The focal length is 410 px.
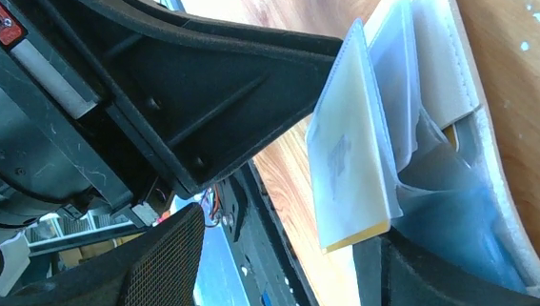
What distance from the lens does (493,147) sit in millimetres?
108

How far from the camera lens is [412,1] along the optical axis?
13.4 centimetres

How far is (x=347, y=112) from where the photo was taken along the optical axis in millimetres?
125

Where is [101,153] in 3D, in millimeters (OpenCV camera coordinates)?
(-59, 0, 149)

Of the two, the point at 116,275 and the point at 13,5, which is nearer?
the point at 116,275

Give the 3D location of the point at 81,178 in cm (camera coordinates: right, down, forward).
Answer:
(-7.6, 1.1, 17.1)

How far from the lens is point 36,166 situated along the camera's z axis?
16.1 centimetres

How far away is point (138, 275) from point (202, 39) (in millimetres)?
94

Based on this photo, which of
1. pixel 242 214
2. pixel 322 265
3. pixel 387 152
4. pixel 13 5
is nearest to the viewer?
pixel 387 152

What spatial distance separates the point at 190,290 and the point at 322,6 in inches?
5.52

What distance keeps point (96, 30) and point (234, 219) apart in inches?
10.39

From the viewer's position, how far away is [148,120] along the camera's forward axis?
0.507 feet

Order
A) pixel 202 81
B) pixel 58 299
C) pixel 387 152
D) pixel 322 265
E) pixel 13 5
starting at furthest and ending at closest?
pixel 322 265
pixel 202 81
pixel 13 5
pixel 387 152
pixel 58 299

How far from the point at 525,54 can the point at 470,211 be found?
4.4cm

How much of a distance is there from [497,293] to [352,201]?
0.054 m

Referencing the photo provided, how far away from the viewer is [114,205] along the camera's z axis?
0.506 ft

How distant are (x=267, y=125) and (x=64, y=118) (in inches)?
2.94

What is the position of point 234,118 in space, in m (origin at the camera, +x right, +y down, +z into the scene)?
(-0.014, -0.014, 0.170)

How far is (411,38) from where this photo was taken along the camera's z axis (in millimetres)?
133

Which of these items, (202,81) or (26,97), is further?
(202,81)

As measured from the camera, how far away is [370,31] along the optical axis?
15.2cm

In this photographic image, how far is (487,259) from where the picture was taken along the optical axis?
10.1 cm

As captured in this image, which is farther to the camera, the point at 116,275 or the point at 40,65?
the point at 40,65
